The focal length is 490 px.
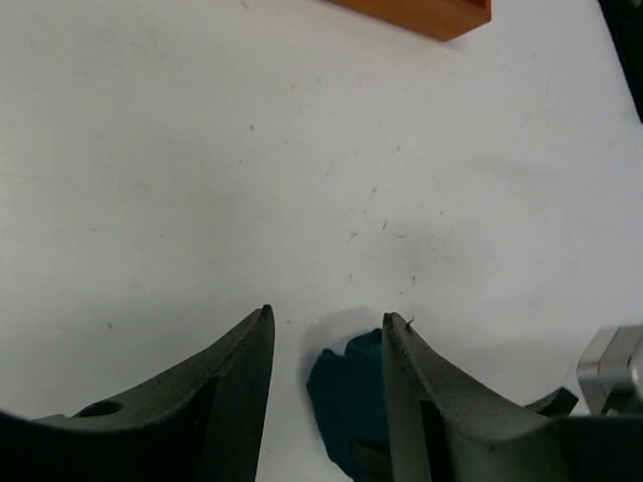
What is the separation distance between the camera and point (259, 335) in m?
0.124

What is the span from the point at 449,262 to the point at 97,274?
268mm

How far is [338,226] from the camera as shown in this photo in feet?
1.119

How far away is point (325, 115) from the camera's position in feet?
1.109

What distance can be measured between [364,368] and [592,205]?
403 millimetres

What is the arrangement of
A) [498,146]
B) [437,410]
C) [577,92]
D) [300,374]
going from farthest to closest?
[577,92], [498,146], [300,374], [437,410]

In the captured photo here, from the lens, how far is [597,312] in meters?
0.544

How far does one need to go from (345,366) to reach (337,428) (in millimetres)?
42

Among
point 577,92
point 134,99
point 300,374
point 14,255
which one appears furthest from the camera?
point 577,92

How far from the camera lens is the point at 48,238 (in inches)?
9.63

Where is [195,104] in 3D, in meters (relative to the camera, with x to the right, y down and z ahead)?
(-0.073, -0.079, 0.288)

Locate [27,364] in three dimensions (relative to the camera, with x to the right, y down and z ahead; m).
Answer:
(-0.142, 0.060, 0.237)

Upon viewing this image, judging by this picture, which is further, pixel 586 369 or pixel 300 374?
pixel 300 374

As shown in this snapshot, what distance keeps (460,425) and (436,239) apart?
34.2cm

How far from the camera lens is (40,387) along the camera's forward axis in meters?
0.239

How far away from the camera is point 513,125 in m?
0.458

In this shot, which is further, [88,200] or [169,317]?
[169,317]

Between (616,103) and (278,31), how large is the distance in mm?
470

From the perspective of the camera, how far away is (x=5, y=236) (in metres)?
0.235

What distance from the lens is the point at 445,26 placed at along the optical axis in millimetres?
378

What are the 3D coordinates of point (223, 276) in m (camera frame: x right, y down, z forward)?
(-0.058, 0.022, 0.294)

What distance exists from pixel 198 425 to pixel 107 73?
238 millimetres
